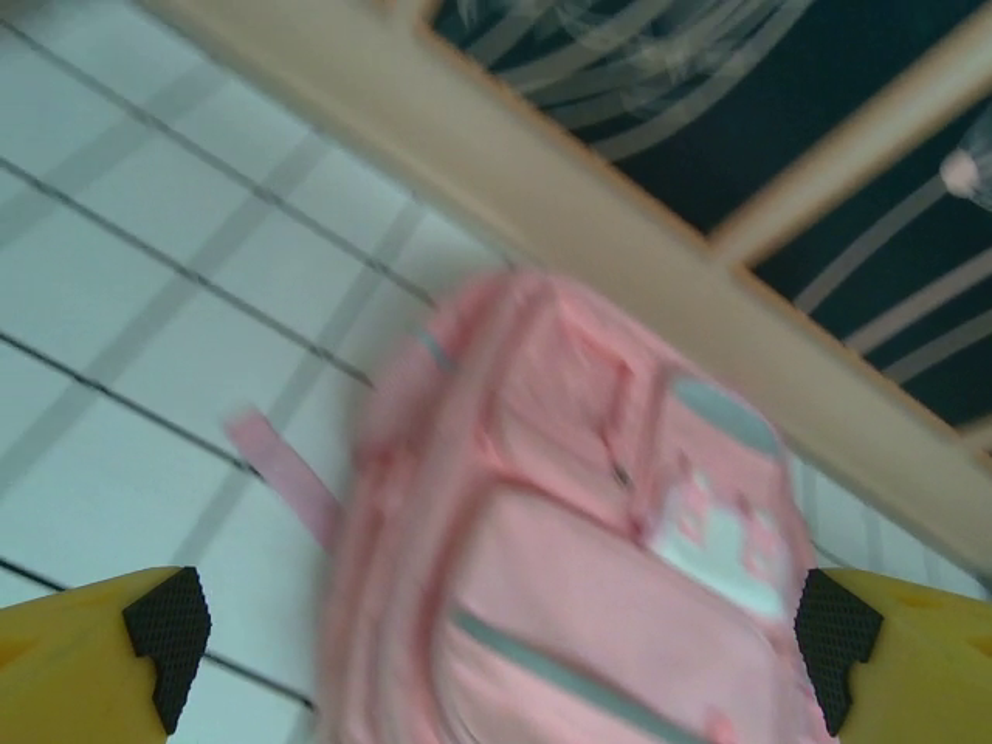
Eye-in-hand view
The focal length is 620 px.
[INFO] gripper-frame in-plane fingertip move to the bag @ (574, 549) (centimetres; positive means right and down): [4, 17]
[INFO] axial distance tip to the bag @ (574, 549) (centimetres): 20
